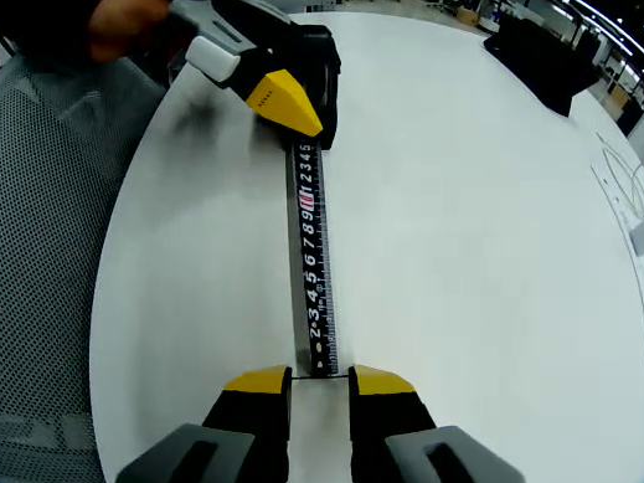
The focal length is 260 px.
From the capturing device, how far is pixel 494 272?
151 millimetres

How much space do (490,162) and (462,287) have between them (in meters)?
0.130

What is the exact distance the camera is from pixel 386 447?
0.170 ft

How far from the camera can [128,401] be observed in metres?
0.109

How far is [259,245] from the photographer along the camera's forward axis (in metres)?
0.158

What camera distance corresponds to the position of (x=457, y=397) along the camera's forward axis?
0.385 feet

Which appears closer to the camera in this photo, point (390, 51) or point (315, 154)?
point (315, 154)

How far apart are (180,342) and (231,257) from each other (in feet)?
0.200

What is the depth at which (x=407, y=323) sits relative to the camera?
0.138 metres

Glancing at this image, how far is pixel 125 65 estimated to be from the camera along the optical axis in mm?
194

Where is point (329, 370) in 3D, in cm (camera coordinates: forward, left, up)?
(12.3, -0.4, -6.6)

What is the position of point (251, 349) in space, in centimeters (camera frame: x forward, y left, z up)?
(13.1, 3.8, -5.9)

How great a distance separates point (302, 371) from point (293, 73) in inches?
7.04

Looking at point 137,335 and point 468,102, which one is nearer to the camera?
point 137,335

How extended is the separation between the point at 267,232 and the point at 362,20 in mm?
468

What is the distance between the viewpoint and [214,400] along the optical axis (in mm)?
116

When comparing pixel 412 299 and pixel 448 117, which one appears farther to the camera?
pixel 448 117

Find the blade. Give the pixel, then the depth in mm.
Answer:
(314, 265), 148 mm
